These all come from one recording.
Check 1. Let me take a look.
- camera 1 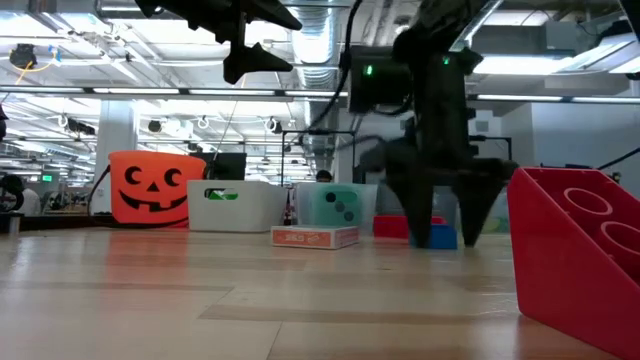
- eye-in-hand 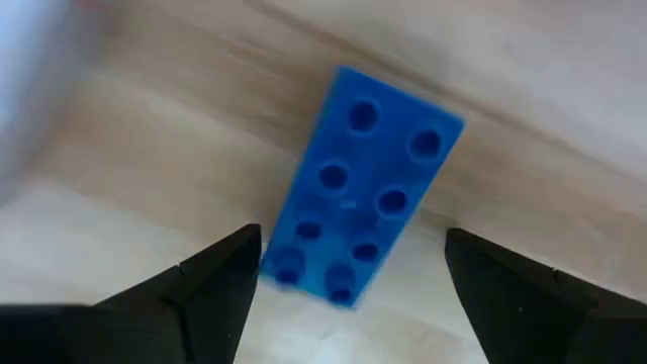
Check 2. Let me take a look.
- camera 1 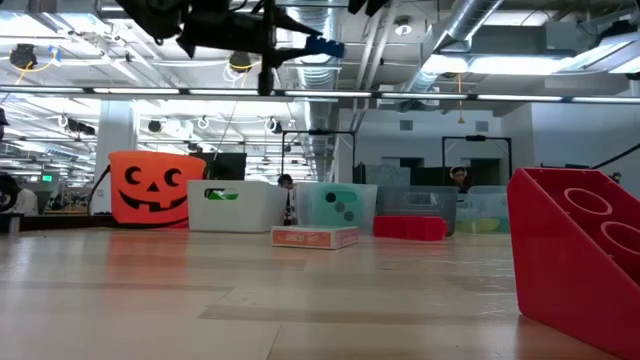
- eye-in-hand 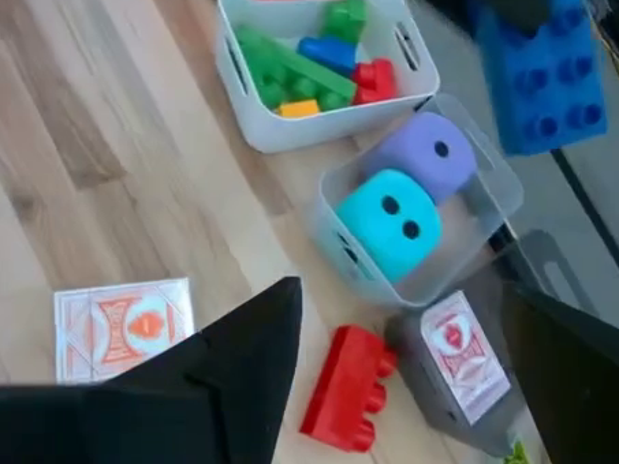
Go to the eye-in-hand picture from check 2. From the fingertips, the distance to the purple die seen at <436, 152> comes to 33.5 centimetres.
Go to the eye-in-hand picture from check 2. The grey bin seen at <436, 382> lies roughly 31.3 centimetres from the fingertips.
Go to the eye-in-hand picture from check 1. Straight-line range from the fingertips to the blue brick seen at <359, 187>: 2.5 centimetres.
